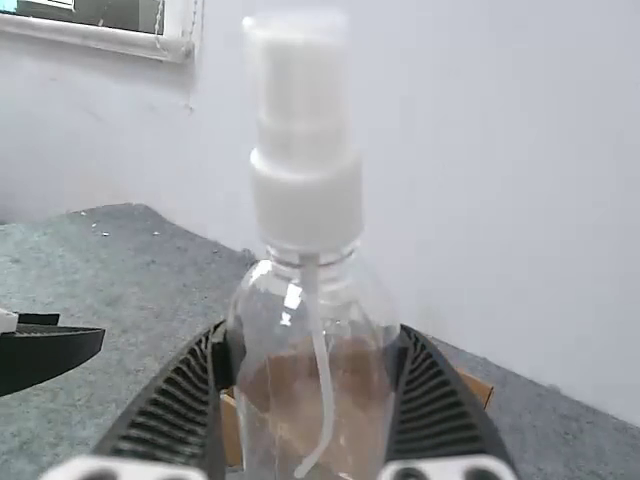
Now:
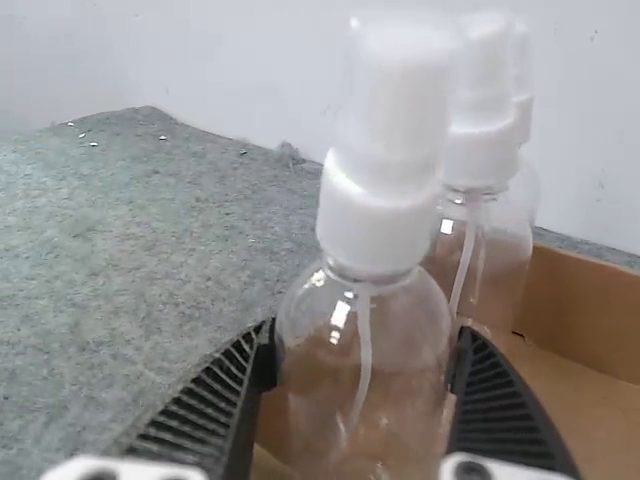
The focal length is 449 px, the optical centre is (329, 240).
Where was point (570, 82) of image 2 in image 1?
[410, 244]
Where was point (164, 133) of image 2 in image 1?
[156, 229]
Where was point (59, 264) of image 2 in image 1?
[102, 322]
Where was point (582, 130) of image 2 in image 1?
[417, 270]
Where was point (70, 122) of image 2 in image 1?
[82, 212]
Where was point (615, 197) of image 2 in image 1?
[434, 309]
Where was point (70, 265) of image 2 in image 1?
[108, 324]
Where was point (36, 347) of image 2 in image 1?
[100, 370]
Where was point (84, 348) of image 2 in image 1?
[128, 372]
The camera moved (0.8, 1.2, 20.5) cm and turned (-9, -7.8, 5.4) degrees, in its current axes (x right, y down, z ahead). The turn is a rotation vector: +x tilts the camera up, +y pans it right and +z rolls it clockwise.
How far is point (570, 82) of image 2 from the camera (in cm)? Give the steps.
Match in image 1: (410, 244)
Lens distortion: small
Corrected for the turn = (410, 244) rotated by (9, 7.8, -5.4) degrees = (473, 161)
Disparity in x = 473 - 570 = -97 px
Pixels from centre = 473 - 329 = 144 px
Depth = (focal length * move right - pixels from centre * move ahead) / disparity = (449 * 0.8 - 144 * 20.5) / (-97) = (359.2 - 2952) / (-97) = -2592.8 / (-97) = 26.7 cm
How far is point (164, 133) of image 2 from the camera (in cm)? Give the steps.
Match in image 1: (156, 229)
Lens distortion: small
Corrected for the turn = (156, 229) rotated by (9, 7.8, -5.4) degrees = (218, 173)
Disparity in x = 218 - 164 = 54 px
Pixels from centre = 218 - 329 = -111 px
Depth = (focal length * move right - pixels from centre * move ahead) / disparity = (449 * 0.8 - (-111) * 20.5) / 54 = (359.2 - (-2275.5)) / 54 = 2634.7 / 54 = 48.8 cm
